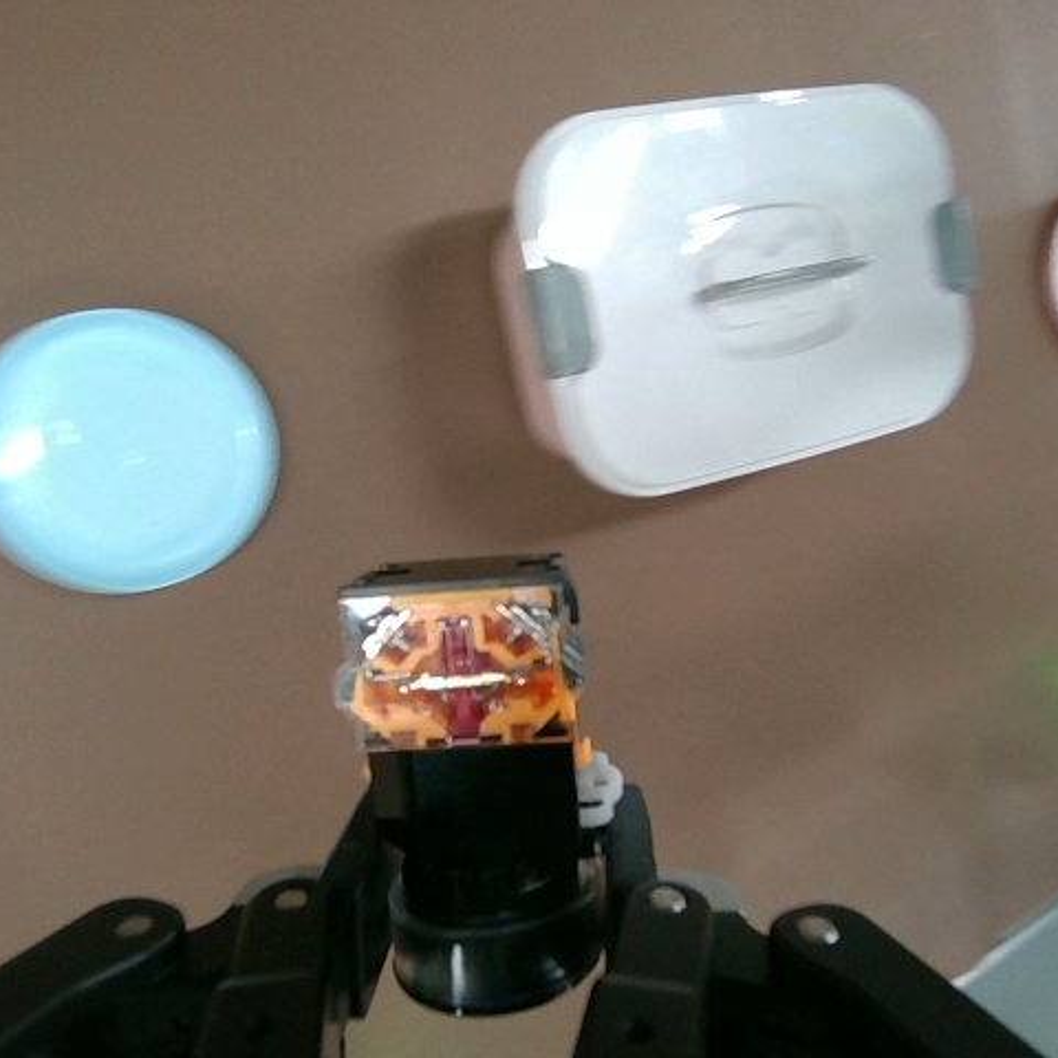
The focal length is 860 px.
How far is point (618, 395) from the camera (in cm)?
53.1
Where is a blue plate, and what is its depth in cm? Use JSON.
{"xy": [113, 446], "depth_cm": 57.1}
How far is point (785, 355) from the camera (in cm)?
57.4
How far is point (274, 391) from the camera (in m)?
0.606
